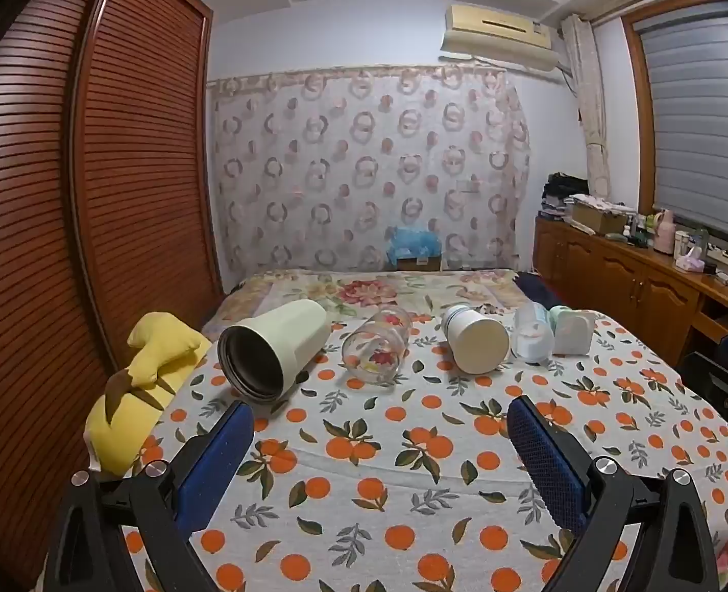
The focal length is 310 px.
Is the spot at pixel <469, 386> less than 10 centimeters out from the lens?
Nope.
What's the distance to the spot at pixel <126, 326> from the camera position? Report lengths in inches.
28 inches.
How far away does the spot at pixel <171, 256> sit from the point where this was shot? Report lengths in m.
0.98 meters.
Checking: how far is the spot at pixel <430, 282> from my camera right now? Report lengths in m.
1.47 meters.
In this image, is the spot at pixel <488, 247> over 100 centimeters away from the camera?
Yep.
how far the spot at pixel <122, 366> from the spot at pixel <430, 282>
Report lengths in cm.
130 centimeters.
